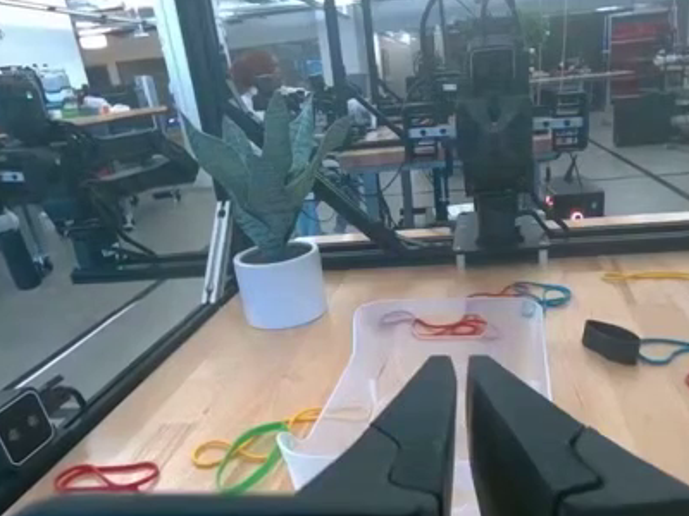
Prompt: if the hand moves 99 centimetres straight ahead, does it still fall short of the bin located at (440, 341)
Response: No

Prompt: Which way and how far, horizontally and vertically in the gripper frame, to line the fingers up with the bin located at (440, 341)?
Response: 2.6 centimetres to the right; 17.3 centimetres down

